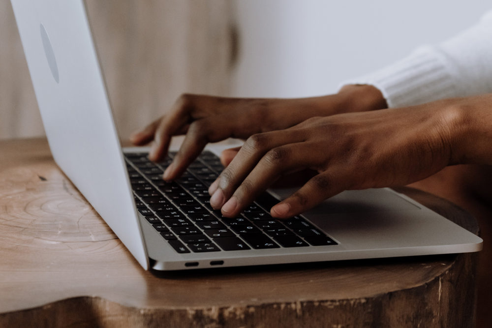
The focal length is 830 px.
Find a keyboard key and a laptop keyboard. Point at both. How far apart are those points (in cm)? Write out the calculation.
Keyboard key: at (259, 241), depth ≈ 55.2 cm
Laptop keyboard: at (206, 222), depth ≈ 58.9 cm
Difference in the image plane ≈ 3.8 cm
Depth difference = 58.9 − 55.2 = 3.7 cm
Total distance = √(difference in the image plane² + depth difference²) = √(3.8² + 3.7²) = 5.3 cm
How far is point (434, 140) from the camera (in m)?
0.625
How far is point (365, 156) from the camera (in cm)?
60.3
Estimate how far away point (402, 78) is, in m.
0.873
